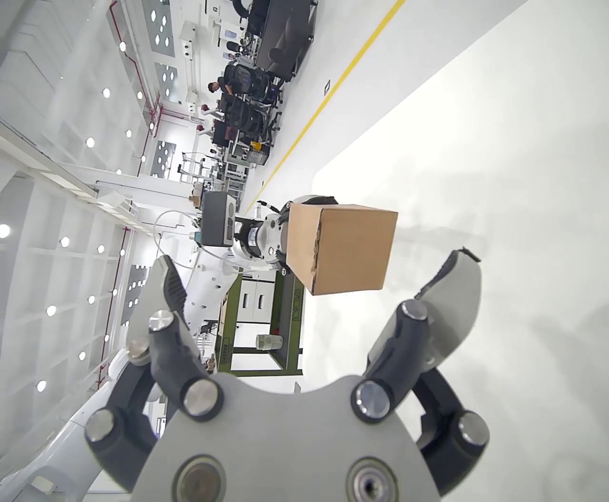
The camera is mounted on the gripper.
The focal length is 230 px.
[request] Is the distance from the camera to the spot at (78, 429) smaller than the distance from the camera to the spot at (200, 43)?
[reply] yes
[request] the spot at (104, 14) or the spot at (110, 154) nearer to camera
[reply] The spot at (104, 14) is closer.
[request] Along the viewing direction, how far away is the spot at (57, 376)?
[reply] Close to 3.88 metres.
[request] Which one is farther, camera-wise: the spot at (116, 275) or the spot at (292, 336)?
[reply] The spot at (116, 275) sits farther back.
